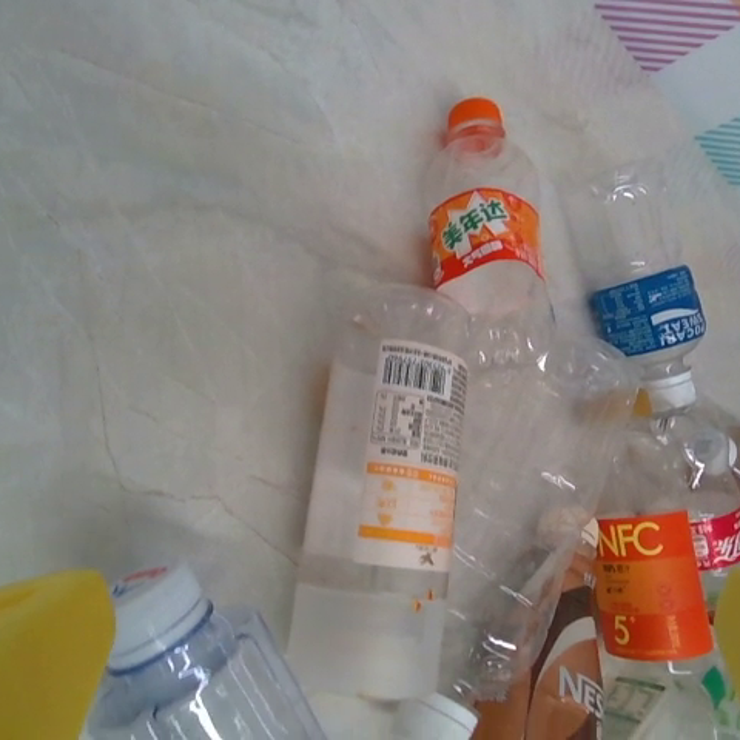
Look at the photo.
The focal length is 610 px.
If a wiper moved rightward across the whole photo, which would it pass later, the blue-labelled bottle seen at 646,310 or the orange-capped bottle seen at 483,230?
the blue-labelled bottle
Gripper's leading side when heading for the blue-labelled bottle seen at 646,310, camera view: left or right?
right
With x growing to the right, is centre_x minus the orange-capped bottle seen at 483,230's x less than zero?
yes
